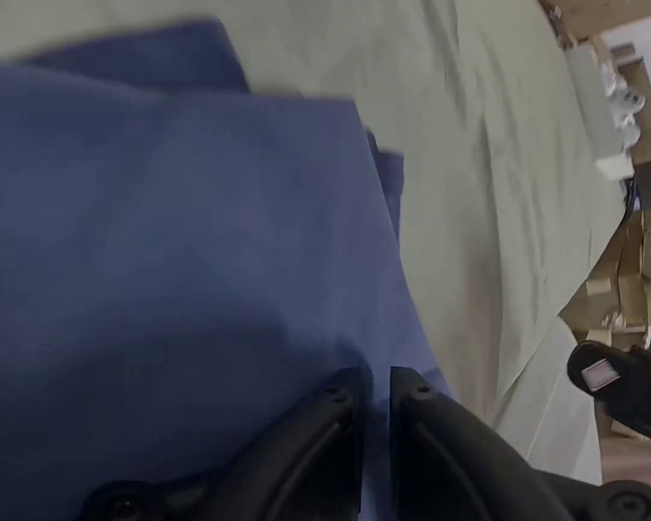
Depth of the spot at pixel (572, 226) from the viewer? about 34.5 cm
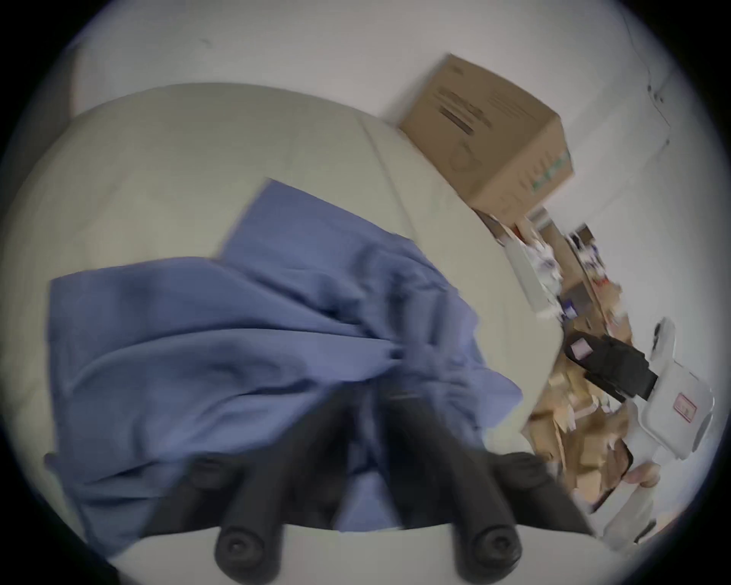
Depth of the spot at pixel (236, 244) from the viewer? about 19.3 cm
